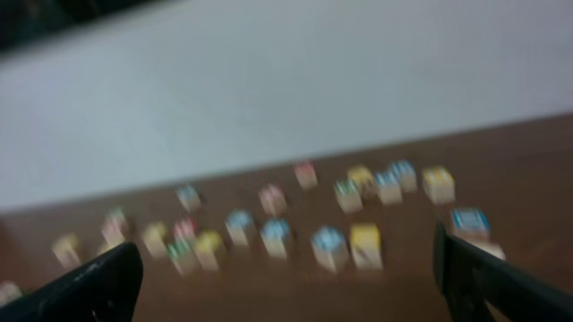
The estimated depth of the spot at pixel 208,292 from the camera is 0.359 metres.
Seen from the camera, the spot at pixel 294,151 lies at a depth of 0.655 metres.
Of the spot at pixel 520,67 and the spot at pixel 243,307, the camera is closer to the spot at pixel 243,307.
